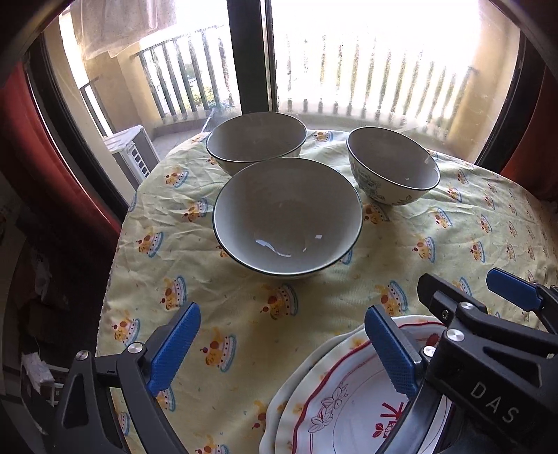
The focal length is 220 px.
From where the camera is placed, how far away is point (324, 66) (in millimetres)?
1339

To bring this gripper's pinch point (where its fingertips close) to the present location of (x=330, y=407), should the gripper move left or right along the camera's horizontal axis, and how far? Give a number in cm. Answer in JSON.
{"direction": "right", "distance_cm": 3.7}

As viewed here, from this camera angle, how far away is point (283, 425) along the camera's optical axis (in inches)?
4.58

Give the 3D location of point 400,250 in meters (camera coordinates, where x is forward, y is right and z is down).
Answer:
(0.227, 0.143, 0.008)

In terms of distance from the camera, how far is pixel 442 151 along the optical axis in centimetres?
153.6

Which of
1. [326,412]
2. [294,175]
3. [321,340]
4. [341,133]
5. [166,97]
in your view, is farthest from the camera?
[166,97]

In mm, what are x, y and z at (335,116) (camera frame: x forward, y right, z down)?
(1737, 516, -1206)

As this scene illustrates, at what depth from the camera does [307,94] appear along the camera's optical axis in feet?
5.27

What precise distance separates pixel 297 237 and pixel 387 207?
143mm

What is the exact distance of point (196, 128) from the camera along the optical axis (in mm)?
1754

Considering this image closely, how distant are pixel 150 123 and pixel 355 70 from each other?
2.13 metres

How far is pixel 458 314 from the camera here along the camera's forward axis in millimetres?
67

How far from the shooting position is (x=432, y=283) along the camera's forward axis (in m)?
0.10

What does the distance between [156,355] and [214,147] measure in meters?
0.25

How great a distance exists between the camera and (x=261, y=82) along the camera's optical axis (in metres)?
0.39

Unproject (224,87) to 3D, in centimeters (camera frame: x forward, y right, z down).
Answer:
(158.8, -53.6, -147.8)

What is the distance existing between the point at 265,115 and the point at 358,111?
1.91m

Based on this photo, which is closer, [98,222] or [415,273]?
[415,273]

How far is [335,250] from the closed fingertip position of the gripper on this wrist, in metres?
0.07

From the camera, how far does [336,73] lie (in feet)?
4.54

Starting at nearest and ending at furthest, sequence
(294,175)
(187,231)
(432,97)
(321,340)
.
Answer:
(321,340), (294,175), (187,231), (432,97)

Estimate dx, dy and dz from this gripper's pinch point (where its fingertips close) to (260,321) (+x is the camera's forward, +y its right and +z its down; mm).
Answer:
(62, -19, 38)

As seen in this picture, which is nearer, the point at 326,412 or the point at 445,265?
the point at 326,412

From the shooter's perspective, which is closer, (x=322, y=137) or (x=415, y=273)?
(x=415, y=273)

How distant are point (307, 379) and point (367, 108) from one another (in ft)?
7.15

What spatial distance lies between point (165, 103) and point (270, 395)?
256.9cm

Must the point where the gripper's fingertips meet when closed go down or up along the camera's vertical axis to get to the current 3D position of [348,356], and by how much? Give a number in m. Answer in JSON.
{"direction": "down", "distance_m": 0.050}
